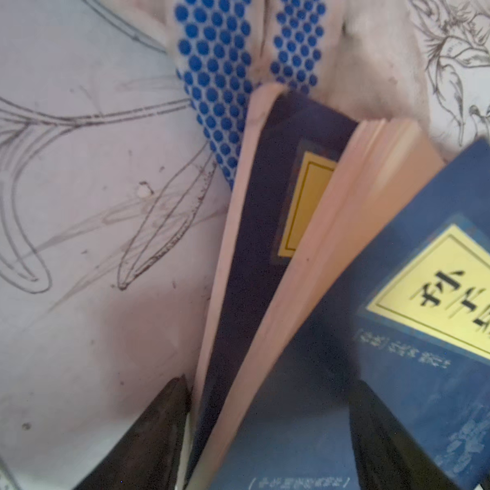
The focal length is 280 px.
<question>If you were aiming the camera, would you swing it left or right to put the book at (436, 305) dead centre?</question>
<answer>Right.</answer>
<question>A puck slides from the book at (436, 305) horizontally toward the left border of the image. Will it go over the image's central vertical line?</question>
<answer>Yes.</answer>
